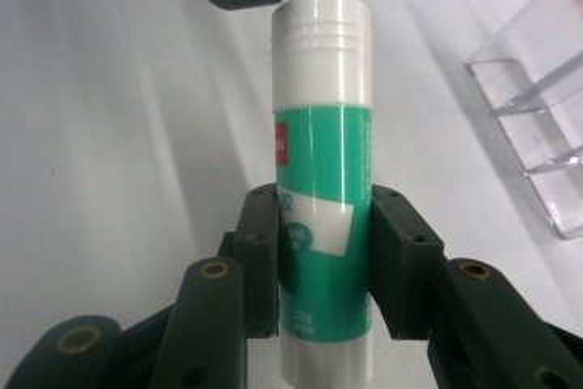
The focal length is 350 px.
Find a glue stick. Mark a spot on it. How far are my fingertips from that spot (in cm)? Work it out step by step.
Where the fingertips would meet: pixel (318, 214), depth ≈ 11.2 cm
Glue stick: pixel (321, 28), depth ≈ 7.3 cm
Ahead = object depth - fingertip depth = 7.3 - 11.2 = -3.9 cm
Right of the fingertips ≈ -0.3 cm
Down from the fingertips ≈ -4.1 cm
Total distance = sqrt(ahead^2 + right^2 + down^2) = sqrt((-3.9)^2 + (-0.3)^2 + (-4.1)^2) = 5.7 cm
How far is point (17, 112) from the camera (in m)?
0.130
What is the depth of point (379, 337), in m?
0.144
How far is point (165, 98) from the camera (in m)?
0.153
